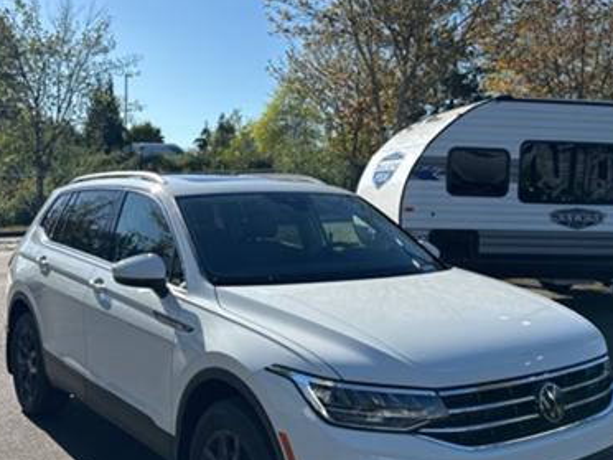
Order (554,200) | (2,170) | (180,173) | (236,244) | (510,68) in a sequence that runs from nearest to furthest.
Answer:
(236,244), (180,173), (554,200), (510,68), (2,170)

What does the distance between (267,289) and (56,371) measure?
231 cm

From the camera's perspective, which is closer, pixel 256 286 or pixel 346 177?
pixel 256 286

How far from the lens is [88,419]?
18.8ft

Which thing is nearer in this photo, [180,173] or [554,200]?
[180,173]

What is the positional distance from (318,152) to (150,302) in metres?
22.5

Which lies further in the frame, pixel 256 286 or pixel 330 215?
pixel 330 215

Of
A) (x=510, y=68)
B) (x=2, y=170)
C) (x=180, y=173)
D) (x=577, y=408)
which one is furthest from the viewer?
(x=2, y=170)

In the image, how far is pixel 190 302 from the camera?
12.1 feet

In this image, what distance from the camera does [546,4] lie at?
775 inches

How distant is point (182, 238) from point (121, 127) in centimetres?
4313

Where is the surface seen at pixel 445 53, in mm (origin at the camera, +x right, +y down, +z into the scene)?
(3328, -4212, 18121)

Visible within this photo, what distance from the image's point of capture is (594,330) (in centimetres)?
358

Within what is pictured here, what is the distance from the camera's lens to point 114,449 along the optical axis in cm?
510

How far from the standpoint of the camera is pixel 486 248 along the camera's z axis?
10481 mm

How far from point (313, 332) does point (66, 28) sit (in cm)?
2423

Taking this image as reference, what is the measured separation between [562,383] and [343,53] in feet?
59.0

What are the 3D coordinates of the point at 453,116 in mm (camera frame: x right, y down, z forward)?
(2031, -1565, 10436)

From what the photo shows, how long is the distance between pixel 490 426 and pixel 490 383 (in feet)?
0.54

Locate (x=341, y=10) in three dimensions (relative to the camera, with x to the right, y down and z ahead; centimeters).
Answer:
(84, -517, 1795)

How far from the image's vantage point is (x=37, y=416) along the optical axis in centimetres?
569

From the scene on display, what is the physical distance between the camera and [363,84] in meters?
21.1

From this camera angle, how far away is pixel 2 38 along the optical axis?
24.2m
